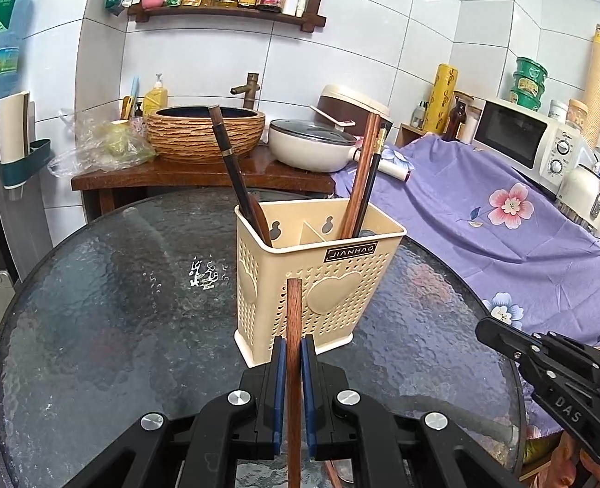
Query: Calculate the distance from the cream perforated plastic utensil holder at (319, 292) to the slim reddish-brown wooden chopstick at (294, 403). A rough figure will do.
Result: 126 mm
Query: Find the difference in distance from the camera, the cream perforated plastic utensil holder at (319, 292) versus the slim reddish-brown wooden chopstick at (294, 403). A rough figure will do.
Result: 120 mm
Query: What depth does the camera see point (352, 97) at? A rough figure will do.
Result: 948 mm
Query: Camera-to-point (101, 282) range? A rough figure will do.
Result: 324 mm
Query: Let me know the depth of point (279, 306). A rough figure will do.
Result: 219 mm
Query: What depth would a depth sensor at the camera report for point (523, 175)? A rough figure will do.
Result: 749 mm
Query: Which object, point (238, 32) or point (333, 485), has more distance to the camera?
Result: point (238, 32)
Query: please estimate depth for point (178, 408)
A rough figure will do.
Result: 214 mm
